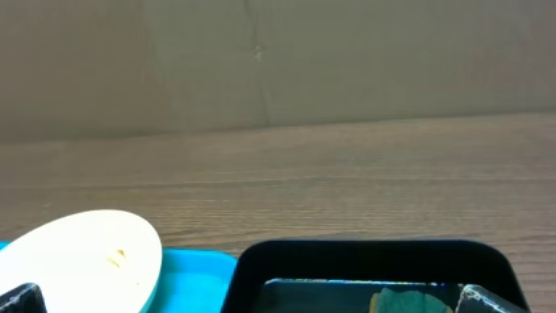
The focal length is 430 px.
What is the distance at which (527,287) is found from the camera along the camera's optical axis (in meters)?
0.324

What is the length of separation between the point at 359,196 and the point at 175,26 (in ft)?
1.169

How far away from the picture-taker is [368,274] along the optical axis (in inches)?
13.25

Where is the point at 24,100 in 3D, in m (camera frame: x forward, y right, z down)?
(0.725, -0.451, -0.099)

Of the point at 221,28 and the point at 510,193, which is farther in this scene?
the point at 221,28

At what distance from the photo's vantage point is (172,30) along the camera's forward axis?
0.607 m

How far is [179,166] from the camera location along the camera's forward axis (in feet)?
1.907

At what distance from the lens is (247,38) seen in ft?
1.944

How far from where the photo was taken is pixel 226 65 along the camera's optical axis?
618 mm

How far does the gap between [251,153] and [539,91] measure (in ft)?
1.234

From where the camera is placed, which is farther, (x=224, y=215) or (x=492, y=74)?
(x=492, y=74)

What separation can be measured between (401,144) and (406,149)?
0.047 ft

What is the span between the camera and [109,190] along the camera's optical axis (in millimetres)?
551

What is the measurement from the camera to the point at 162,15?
0.597 meters

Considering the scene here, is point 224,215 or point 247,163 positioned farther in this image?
point 247,163

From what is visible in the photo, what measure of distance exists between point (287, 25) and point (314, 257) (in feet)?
1.136

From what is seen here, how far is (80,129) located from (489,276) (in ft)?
2.183

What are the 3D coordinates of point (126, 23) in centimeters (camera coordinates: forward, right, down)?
(61.4, -22.4, -19.8)

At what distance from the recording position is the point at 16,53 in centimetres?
67.9

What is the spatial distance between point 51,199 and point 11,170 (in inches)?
6.72

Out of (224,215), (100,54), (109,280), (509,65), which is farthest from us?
(100,54)

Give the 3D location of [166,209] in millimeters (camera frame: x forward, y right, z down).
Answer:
(488, -130, 62)

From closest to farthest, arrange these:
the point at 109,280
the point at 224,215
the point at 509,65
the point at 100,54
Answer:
the point at 109,280 < the point at 224,215 < the point at 509,65 < the point at 100,54
